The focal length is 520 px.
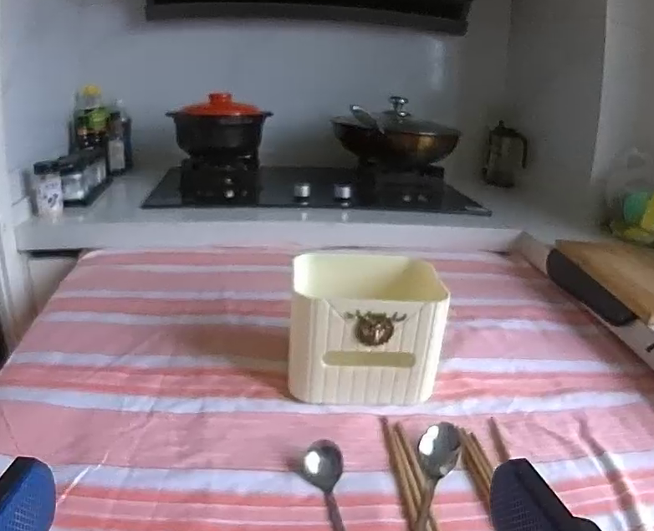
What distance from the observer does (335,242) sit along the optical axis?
3.237ft

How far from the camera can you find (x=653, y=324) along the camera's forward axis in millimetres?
638

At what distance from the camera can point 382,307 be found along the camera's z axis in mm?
501

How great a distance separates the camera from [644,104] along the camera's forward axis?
1.053 m

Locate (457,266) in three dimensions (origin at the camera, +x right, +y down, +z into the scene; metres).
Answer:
(0.247, -0.001, 0.953)

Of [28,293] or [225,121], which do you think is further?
[225,121]

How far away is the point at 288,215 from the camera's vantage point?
3.304ft

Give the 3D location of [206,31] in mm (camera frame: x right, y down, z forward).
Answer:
(-324, -671, 1332)

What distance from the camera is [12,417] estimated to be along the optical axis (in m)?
0.454

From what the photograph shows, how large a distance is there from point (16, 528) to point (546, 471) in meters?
0.493

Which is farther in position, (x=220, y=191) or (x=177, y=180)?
(x=177, y=180)

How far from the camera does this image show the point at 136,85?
4.421 ft

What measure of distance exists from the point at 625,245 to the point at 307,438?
2.749 ft

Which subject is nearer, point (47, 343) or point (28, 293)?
point (47, 343)

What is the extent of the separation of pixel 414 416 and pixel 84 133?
1.111 meters

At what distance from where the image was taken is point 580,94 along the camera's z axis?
112.7cm

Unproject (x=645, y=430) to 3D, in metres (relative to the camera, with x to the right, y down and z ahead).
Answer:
(0.386, 0.182, 0.509)

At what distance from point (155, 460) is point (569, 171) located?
117.2cm

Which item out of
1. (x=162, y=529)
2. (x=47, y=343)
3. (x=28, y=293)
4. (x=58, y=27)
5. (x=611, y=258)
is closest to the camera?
(x=162, y=529)

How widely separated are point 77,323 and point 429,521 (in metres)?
0.525

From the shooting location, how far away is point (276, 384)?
56.5cm

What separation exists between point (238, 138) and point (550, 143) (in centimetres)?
81.7

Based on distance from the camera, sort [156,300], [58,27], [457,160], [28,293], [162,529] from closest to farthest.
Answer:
[162,529]
[156,300]
[28,293]
[58,27]
[457,160]
